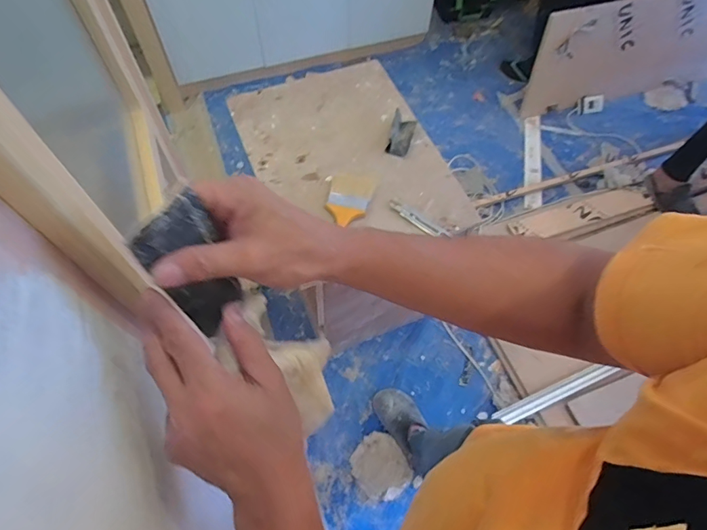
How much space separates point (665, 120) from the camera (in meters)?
2.176

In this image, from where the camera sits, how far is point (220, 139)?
6.100ft

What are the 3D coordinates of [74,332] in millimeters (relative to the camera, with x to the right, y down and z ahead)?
(-176, 42, 279)

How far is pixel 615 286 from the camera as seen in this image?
12.51 inches

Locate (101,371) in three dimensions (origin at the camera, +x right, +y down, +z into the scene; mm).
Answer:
(-170, 72, 298)

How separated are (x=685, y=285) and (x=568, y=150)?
74.93 inches

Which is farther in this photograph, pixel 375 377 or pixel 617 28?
pixel 617 28

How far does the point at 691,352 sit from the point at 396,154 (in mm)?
903

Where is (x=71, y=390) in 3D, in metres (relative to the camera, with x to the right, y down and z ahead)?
(-0.165, 0.074, 0.259)

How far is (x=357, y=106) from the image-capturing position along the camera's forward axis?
1.161 metres

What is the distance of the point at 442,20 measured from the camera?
2.294m

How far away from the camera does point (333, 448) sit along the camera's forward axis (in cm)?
132.1

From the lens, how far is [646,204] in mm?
1833

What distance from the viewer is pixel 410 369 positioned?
4.763 ft

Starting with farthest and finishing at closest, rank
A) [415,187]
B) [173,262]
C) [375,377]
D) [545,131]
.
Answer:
[545,131]
[375,377]
[415,187]
[173,262]

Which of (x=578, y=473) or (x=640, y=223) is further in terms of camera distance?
(x=640, y=223)

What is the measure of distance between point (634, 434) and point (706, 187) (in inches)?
83.99

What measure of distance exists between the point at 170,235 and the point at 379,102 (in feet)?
3.455

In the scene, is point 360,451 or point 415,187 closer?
point 415,187

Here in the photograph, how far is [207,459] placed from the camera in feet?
0.969

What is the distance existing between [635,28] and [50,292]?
239.3 centimetres

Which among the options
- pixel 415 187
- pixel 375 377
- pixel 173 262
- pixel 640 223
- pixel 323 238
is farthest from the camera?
pixel 640 223

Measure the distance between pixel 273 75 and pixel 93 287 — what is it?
6.499 ft
